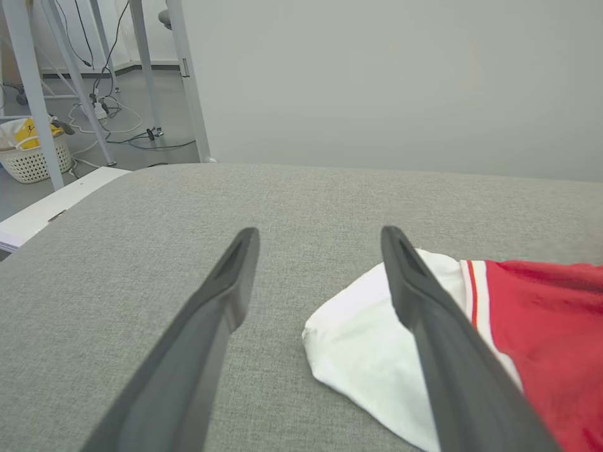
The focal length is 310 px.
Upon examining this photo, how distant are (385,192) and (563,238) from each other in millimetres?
173

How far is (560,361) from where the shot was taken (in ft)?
0.609

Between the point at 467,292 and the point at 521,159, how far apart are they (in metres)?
0.527

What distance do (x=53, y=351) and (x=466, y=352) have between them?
0.253m

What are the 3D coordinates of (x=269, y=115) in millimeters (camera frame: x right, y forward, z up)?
(-67, 632, 231)

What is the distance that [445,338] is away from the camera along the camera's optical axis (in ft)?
0.224

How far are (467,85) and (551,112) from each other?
168mm

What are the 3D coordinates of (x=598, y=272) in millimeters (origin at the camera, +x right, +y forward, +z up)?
(216, 212, -34)

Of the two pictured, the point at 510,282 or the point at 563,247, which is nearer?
the point at 510,282

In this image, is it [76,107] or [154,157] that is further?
[76,107]

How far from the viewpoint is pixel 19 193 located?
110.6 cm

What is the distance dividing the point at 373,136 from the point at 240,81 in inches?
11.35

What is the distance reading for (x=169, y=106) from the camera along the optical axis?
1889 millimetres

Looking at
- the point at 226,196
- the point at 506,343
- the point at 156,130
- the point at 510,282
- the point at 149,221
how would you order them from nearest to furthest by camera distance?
the point at 506,343 → the point at 510,282 → the point at 149,221 → the point at 226,196 → the point at 156,130

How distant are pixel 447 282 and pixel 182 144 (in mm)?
1436

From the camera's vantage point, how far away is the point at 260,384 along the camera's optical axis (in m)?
0.183

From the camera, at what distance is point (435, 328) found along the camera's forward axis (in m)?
0.071

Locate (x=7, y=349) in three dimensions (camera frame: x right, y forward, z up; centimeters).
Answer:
(-20.4, 20.9, -8.6)

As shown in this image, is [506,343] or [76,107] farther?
[76,107]

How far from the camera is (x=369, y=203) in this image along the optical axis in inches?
12.96

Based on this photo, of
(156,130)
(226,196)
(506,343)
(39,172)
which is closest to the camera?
(506,343)

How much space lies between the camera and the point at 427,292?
7.9cm

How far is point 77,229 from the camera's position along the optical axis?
12.77 inches
